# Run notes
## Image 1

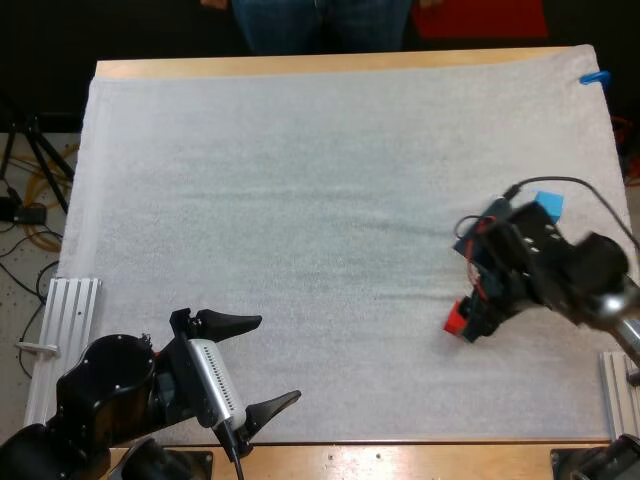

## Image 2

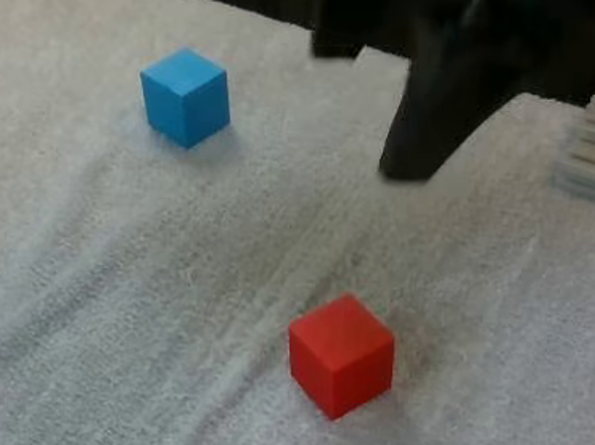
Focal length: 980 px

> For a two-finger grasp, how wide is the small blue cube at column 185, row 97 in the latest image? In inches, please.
That'd be about 2.5 inches.
